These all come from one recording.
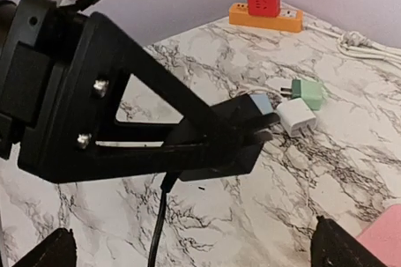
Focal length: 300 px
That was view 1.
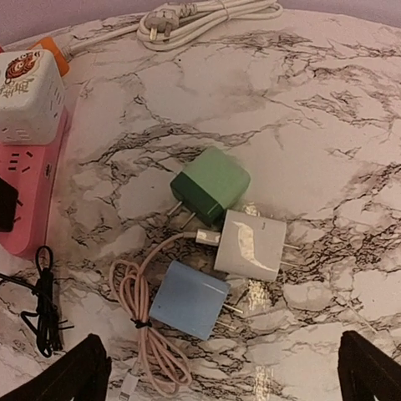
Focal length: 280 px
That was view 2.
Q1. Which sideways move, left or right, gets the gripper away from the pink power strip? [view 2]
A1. right

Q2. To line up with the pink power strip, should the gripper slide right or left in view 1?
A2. right

